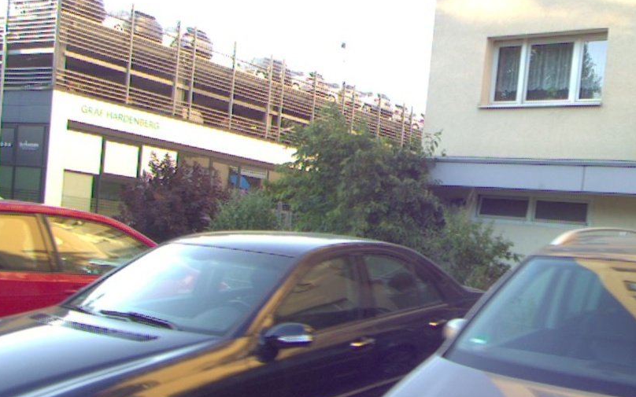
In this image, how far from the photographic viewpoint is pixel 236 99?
136 feet

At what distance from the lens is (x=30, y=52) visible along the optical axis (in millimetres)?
38660

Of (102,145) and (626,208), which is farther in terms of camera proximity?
(102,145)

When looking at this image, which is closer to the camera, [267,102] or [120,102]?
[120,102]

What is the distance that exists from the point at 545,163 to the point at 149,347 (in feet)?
35.4

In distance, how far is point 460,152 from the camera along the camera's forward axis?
48.4ft

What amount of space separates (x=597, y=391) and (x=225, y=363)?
1868mm

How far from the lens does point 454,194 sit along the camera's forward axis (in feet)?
48.8

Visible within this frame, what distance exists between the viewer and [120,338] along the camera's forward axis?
4077 millimetres

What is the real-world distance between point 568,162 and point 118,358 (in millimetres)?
10859

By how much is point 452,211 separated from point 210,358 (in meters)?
11.4

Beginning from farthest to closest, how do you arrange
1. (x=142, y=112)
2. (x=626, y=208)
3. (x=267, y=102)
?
1. (x=267, y=102)
2. (x=142, y=112)
3. (x=626, y=208)

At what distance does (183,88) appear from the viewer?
35910mm

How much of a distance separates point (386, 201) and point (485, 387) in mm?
11215

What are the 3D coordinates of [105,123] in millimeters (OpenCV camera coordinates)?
(-8149, -2702, 33113)

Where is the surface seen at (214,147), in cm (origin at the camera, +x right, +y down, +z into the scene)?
(-448, -212, 3688)

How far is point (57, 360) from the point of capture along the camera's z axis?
370 cm

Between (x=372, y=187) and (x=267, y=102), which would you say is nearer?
(x=372, y=187)

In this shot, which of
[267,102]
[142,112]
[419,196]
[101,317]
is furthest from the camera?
[267,102]

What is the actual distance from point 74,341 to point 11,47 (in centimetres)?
3680

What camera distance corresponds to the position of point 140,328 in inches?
167

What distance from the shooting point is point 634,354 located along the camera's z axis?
399cm

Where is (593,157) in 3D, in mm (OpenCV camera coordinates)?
(4678, -703, 12809)
